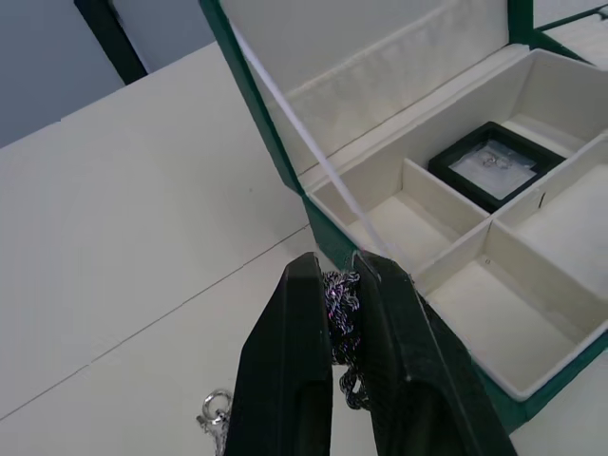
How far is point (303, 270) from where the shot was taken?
0.263ft

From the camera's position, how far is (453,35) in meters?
0.272

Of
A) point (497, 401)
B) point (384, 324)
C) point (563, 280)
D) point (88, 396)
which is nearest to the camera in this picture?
point (384, 324)

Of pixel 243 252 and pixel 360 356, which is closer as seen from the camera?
pixel 360 356

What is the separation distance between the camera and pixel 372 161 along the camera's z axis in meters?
0.256

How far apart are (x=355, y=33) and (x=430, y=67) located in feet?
0.238

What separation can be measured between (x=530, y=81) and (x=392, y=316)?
314 millimetres

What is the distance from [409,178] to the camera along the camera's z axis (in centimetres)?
27.8

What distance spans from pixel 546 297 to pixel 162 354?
250 millimetres

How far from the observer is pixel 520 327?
21.5 cm

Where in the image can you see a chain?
[342, 308]

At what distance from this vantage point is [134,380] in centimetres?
25.3

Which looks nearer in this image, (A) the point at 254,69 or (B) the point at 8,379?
(A) the point at 254,69

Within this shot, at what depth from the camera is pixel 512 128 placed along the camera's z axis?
12.31 inches

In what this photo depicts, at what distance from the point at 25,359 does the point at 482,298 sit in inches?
13.16

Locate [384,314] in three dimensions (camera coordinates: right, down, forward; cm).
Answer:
(1.4, 1.6, 6.8)

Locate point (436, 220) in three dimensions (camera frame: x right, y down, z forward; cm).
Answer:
(9.5, -0.5, 27.0)

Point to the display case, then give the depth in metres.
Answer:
(488, 161), 0.283 metres

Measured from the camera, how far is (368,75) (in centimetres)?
25.3
